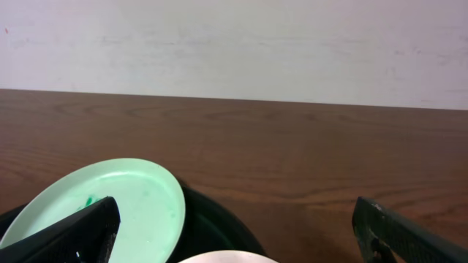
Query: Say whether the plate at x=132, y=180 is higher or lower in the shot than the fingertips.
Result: higher
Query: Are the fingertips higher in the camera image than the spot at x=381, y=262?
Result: yes
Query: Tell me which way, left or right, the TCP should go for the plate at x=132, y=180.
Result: left
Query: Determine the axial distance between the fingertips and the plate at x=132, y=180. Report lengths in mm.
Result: 188mm
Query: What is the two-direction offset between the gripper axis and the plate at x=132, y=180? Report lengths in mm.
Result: left 134mm; down 121mm
